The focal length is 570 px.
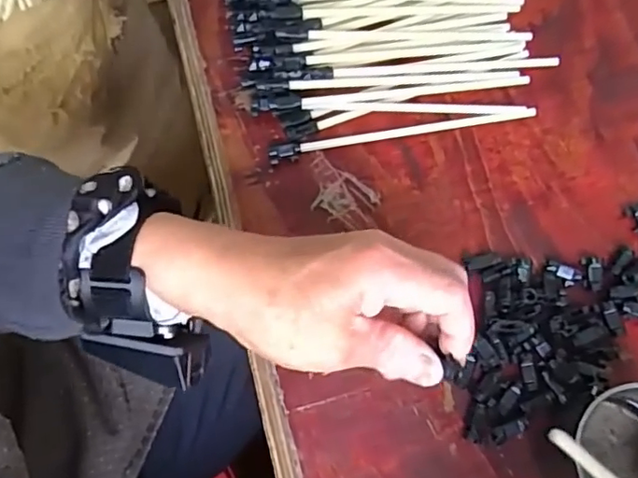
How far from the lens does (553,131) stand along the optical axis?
1.419 feet

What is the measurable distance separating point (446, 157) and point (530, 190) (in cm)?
6.4

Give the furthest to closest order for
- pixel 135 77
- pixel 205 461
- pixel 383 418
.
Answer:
pixel 135 77, pixel 205 461, pixel 383 418

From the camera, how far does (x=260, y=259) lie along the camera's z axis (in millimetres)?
276

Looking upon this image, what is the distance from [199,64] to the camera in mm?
449

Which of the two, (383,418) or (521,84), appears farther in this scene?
(521,84)

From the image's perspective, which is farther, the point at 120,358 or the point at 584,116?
the point at 584,116

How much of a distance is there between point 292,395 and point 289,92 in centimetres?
21.2

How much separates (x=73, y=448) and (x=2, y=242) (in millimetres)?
161

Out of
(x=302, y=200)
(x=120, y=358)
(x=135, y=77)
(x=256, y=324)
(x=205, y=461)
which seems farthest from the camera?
(x=135, y=77)

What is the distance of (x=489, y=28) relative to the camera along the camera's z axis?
1.483ft

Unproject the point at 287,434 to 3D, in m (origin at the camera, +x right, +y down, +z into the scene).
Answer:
(-0.020, 0.121, 0.352)

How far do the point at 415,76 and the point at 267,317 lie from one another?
0.251 meters

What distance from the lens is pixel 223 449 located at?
507mm

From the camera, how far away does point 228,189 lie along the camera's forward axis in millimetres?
411

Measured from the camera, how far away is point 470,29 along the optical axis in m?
0.448

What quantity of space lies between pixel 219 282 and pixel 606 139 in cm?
32.5

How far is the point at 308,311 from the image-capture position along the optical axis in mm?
262

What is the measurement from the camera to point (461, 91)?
439 millimetres

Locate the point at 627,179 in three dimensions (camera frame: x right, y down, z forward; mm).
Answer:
(227, -44, 421)

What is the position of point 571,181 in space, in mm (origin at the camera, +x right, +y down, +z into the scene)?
(184, -42, 419)

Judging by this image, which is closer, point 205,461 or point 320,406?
point 320,406

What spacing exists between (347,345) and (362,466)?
12.0 cm
